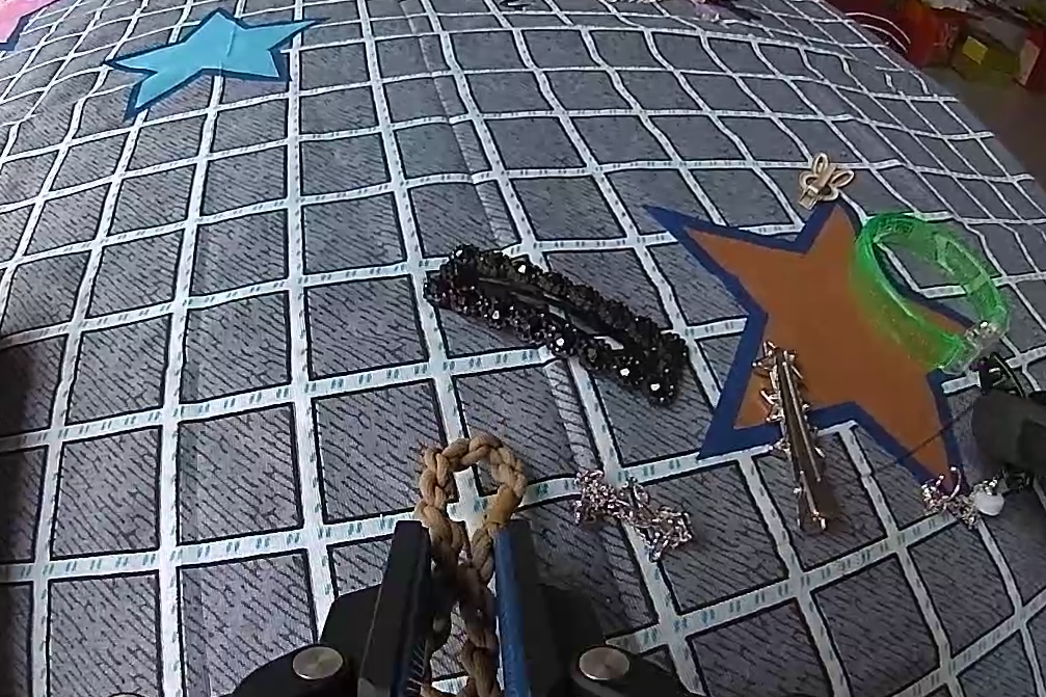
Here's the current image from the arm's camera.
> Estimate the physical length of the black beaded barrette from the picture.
8.1 cm
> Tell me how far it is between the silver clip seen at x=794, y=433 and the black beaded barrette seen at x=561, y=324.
7.5 cm
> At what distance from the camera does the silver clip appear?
16.4 cm
